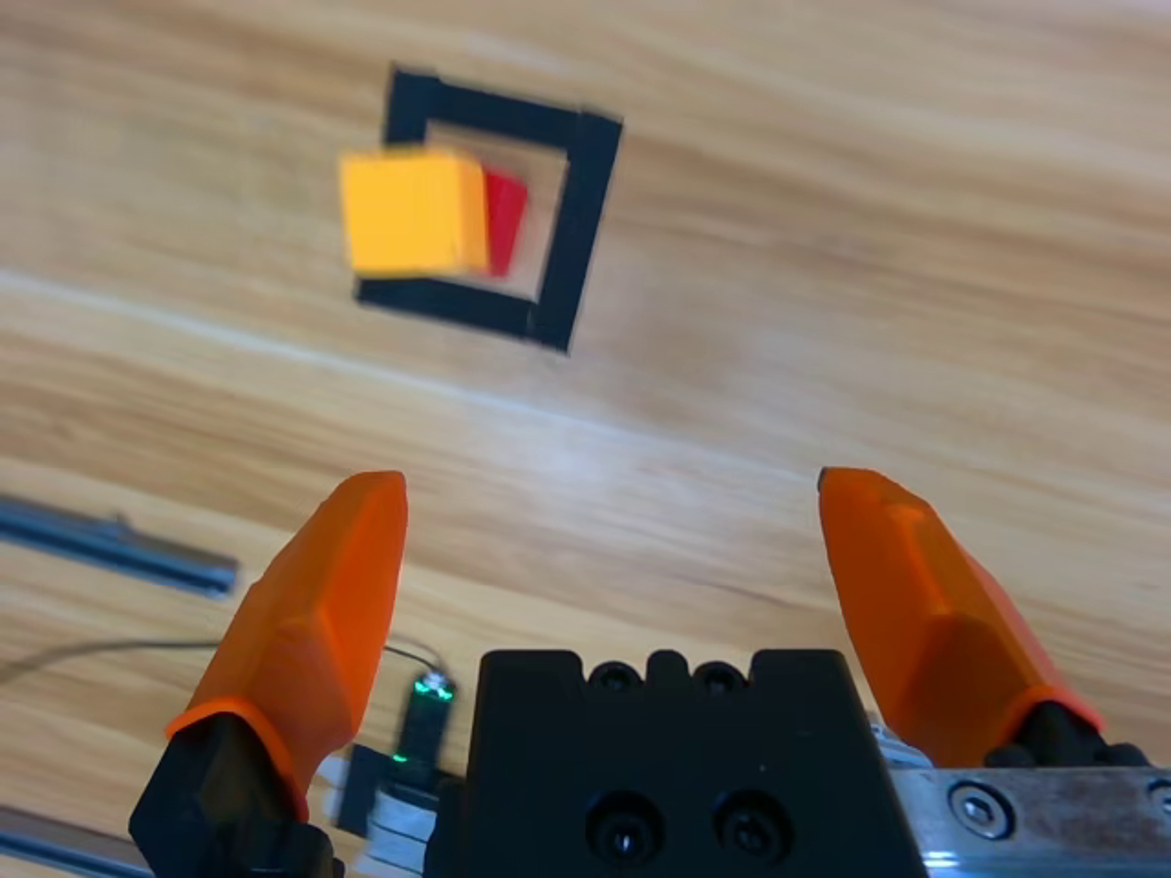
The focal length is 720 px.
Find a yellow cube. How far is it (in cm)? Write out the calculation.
Location: (412, 200)
Endpoints: (410, 147), (418, 274)
Apparent size = sqrt((418 - 410)**2 + (274 - 147)**2) = 127 px
True size ~ 4.1 cm
Depth = focal length * true size / apparent size = 720 * 4.1 / 127 = 23.2 cm
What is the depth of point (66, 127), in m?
0.32
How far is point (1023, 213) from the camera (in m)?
0.29
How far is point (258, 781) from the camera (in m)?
0.09
